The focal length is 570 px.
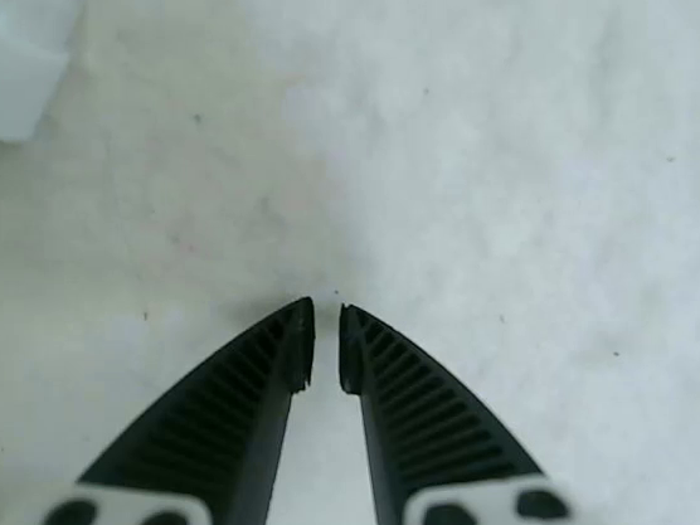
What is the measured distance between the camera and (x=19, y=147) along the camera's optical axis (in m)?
0.121

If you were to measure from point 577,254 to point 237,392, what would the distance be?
0.084 m

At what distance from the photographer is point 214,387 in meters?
0.104

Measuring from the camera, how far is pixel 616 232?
13.1 centimetres

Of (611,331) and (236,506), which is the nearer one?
(236,506)

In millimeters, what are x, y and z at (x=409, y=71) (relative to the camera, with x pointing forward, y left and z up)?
(119, -13, 40)

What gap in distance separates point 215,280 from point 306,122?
0.136 feet

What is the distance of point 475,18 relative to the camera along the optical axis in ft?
0.381

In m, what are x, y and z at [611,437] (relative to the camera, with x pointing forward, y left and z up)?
(0.149, -0.068, -0.046)

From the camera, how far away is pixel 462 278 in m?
0.134

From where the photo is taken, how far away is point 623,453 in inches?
5.92

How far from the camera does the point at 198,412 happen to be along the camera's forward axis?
0.318ft

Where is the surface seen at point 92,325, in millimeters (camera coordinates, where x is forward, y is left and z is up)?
(134, 60, -15)

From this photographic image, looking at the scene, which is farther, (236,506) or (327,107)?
(327,107)

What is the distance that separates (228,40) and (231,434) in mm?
77

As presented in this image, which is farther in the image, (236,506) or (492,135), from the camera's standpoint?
(492,135)

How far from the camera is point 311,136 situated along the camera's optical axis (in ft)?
0.401

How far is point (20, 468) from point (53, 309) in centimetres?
4.6

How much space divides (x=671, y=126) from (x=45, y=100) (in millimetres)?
132

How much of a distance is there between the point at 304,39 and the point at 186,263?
55 mm

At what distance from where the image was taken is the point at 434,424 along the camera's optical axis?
0.095 meters
